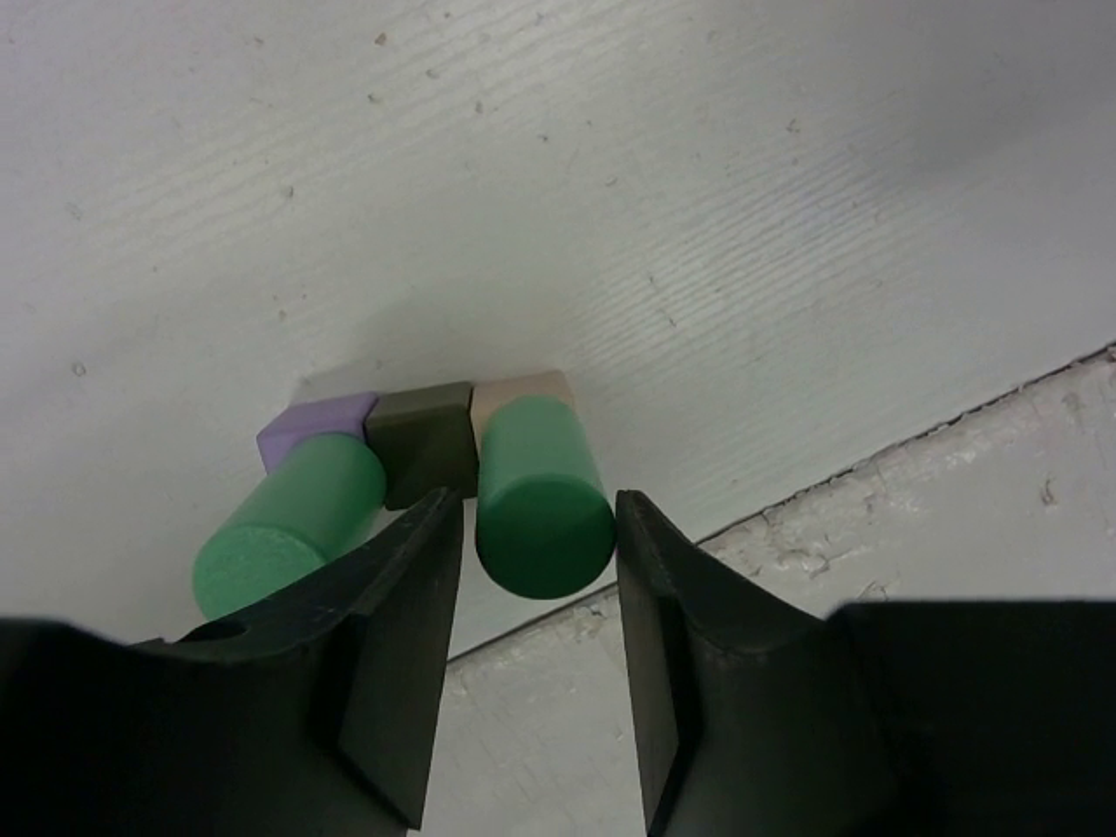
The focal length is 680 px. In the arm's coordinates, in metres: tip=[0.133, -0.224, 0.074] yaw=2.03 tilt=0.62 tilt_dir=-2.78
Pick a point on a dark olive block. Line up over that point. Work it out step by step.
Dark olive block: at (421, 428)
Spot straight below the gripper: (531, 536)
Error right in the picture ≈ -0.029 m
Error up in the picture ≈ 0.013 m
Picture right, in the arm's axes = (cos(yaw), sin(yaw)) = (cos(2.03), sin(2.03)) = (-0.443, 0.896)
Picture up, in the arm's axes = (-sin(yaw), cos(yaw)) = (-0.896, -0.443)
Move = error right · picture right + error up · picture up = -0.029 · (-0.443, 0.896) + 0.013 · (-0.896, -0.443) = (0.001, -0.032) m
New position = tip + move = (0.133, -0.224) + (0.001, -0.032) = (0.134, -0.256) m
Distance to move = √(0.001² + (-0.032)²) = 0.032 m
Already lined up (within 0.02 m)? 0.032 ≥ 0.02, so no
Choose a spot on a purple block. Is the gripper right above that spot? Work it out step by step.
Purple block: at (342, 414)
Spot straight below the gripper: (531, 536)
Error right in the picture ≈ -0.051 m
Error up in the picture ≈ 0.016 m
Picture right, in the arm's axes = (cos(yaw), sin(yaw)) = (cos(2.03), sin(2.03)) = (-0.443, 0.896)
Picture up, in the arm's axes = (-sin(yaw), cos(yaw)) = (-0.896, -0.443)
Move = error right · picture right + error up · picture up = -0.051 · (-0.443, 0.896) + 0.016 · (-0.896, -0.443) = (0.008, -0.053) m
New position = tip + move = (0.133, -0.224) + (0.008, -0.053) = (0.141, -0.277) m
Distance to move = √(0.008² + (-0.053)²) = 0.054 m
Lined up (within 0.02 m)? 0.054 ≥ 0.02, so no
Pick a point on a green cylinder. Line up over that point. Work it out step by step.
Green cylinder: at (544, 513)
Spot straight below the gripper: (531, 536)
Error right in the picture ≈ 0.003 m
Error up in the picture ≈ 0.008 m
Picture right, in the arm's axes = (cos(yaw), sin(yaw)) = (cos(2.03), sin(2.03)) = (-0.443, 0.896)
Picture up, in the arm's axes = (-sin(yaw), cos(yaw)) = (-0.896, -0.443)
Move = error right · picture right + error up · picture up = 0.003 · (-0.443, 0.896) + 0.008 · (-0.896, -0.443) = (-0.008, -0.001) m
New position = tip + move = (0.133, -0.224) + (-0.008, -0.001) = (0.125, -0.225) m
Distance to move = √((-0.008)² + (-0.001)²) = 0.008 m
Already lined up (within 0.02 m)? 0.008 < 0.02, so yes
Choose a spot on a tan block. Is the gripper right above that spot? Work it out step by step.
Tan block: at (490, 396)
Spot straight below the gripper: (531, 536)
Error right in the picture ≈ -0.010 m
Error up in the picture ≈ 0.020 m
Picture right, in the arm's axes = (cos(yaw), sin(yaw)) = (cos(2.03), sin(2.03)) = (-0.443, 0.896)
Picture up, in the arm's axes = (-sin(yaw), cos(yaw)) = (-0.896, -0.443)
Move = error right · picture right + error up · picture up = -0.010 · (-0.443, 0.896) + 0.020 · (-0.896, -0.443) = (-0.013, -0.018) m
New position = tip + move = (0.133, -0.224) + (-0.013, -0.018) = (0.120, -0.242) m
Distance to move = √((-0.013)² + (-0.018)²) = 0.022 m
Lined up (within 0.02 m)? 0.022 ≥ 0.02, so no
